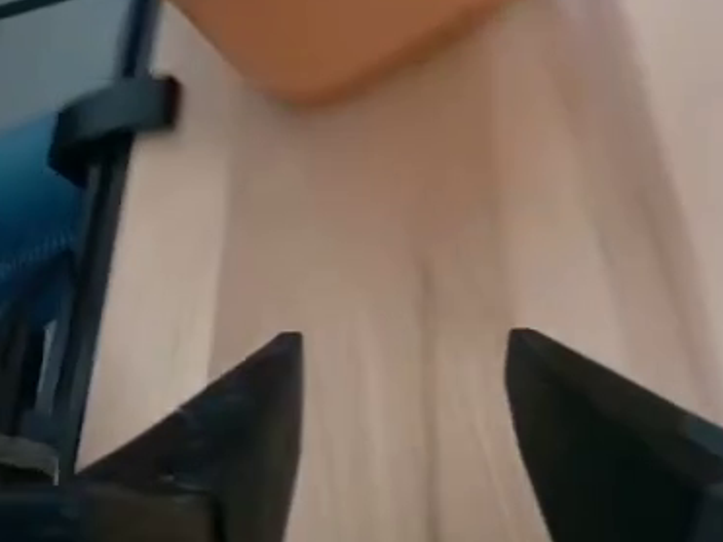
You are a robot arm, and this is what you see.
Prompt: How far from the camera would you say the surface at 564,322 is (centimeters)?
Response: 16.9 cm

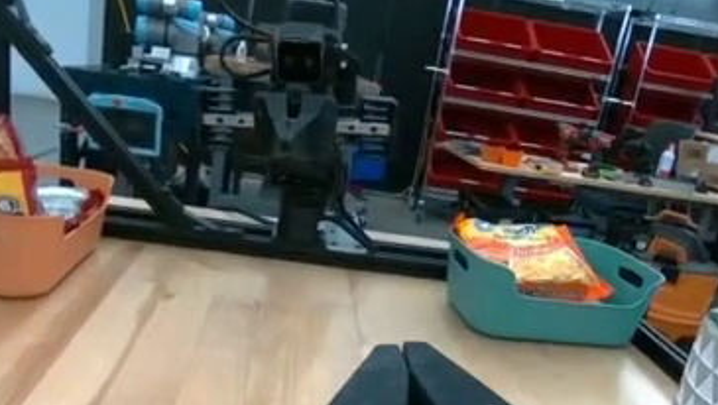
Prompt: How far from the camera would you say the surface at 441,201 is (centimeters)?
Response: 436.1 cm

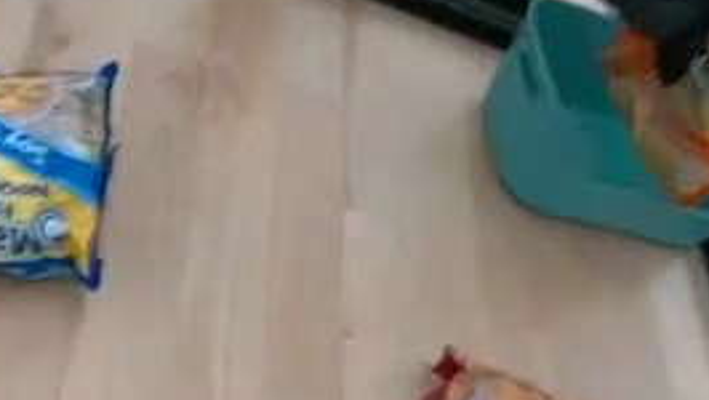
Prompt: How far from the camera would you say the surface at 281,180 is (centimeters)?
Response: 51.0 cm

